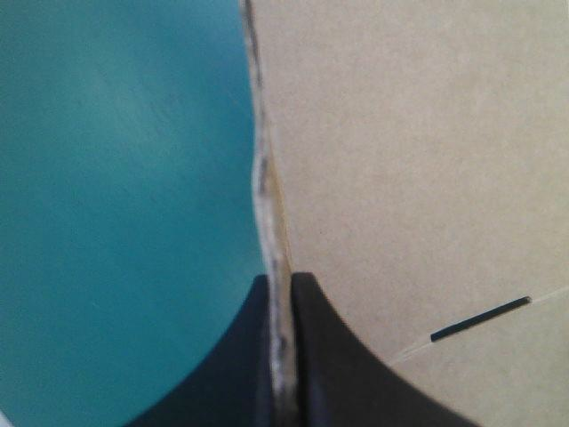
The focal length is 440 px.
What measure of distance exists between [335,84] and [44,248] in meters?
0.26

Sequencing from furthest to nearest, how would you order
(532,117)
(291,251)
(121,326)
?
(121,326), (291,251), (532,117)

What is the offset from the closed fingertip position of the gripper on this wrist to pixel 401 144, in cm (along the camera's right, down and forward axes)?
(6.8, -5.9, 13.5)

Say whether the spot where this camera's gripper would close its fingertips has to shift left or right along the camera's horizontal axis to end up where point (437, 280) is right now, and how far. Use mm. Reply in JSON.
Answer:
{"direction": "right", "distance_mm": 91}

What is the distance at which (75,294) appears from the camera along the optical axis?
349 millimetres

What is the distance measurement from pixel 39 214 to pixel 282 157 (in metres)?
0.21

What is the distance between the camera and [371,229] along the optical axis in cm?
26.5

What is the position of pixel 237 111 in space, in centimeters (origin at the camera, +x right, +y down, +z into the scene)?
(-2.8, -5.2, 28.4)

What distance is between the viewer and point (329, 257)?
275 millimetres

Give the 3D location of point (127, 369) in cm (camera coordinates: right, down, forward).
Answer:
(-12.0, 13.9, 34.6)

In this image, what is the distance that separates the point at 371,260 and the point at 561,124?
0.408ft

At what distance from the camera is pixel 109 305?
0.34 meters

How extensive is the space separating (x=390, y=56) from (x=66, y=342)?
0.33 m

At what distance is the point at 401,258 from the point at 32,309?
300mm

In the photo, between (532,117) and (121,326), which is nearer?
(532,117)

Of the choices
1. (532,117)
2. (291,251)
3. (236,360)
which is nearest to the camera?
(236,360)

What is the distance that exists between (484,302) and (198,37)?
0.24 m

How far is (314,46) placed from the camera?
0.864 ft

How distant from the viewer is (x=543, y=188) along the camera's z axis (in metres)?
0.24

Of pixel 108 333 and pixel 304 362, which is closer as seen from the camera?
pixel 304 362

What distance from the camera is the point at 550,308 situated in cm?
24.5

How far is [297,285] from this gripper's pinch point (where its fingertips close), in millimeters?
16

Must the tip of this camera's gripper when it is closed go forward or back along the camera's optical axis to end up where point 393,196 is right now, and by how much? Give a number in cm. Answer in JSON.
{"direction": "forward", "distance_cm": 14.0}

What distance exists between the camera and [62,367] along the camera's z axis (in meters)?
0.37

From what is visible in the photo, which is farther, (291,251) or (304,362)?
(291,251)

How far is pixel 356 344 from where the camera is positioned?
0.268 ft

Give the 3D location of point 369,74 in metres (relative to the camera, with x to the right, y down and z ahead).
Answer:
(0.051, -0.068, 0.255)
